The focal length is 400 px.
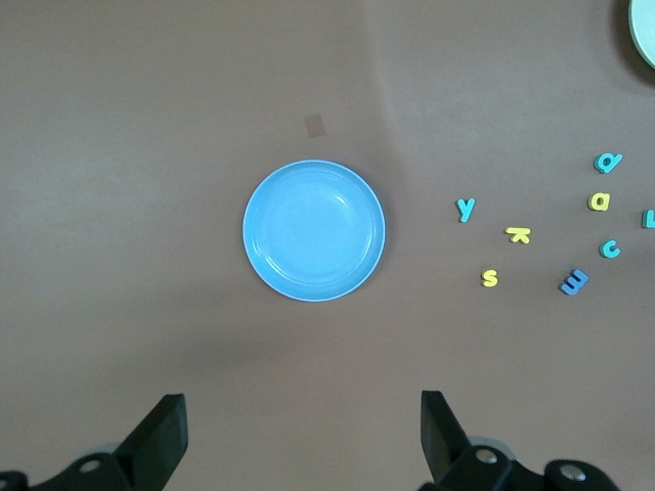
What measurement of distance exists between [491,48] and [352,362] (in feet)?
1.603

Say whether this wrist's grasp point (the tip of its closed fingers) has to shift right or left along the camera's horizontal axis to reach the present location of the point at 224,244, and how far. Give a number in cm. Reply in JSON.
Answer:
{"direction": "left", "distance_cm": 14.5}

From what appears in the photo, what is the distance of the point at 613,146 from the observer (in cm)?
55.5

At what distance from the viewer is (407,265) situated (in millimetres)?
582

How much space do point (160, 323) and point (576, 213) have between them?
0.635 meters

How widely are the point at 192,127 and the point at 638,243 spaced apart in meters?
0.663

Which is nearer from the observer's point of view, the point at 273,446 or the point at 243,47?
the point at 243,47

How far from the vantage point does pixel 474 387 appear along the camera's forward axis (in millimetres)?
607

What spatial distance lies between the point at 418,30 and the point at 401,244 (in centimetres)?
29.5

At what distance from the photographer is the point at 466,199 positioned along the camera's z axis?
567 mm

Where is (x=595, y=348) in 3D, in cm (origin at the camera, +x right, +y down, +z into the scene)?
(40.1, 14.9, 59.7)

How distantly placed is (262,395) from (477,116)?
519 millimetres

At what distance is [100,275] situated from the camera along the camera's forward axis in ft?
1.927

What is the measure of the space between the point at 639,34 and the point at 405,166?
1.127 ft

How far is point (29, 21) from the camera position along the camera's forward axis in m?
0.537

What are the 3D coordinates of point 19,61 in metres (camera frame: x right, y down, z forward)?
(-0.429, -0.260, 0.545)

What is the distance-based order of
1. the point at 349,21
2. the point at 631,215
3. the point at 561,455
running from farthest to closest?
the point at 561,455 > the point at 631,215 > the point at 349,21

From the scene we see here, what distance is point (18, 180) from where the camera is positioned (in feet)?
1.865

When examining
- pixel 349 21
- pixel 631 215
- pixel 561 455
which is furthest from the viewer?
pixel 561 455

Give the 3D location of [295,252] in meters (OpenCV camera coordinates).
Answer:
(-0.051, 0.003, 0.575)

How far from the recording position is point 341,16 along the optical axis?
0.533m

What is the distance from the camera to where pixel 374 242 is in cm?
56.5

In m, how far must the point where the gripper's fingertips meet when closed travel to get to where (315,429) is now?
0.505

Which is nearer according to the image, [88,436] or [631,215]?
[631,215]

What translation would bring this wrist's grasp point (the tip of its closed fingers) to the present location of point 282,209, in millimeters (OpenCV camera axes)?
(-58, -120, 401)

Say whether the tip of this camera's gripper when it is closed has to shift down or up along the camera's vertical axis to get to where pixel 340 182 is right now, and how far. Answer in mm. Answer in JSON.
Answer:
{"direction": "up", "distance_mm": 157}

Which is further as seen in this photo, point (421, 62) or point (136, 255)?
point (136, 255)
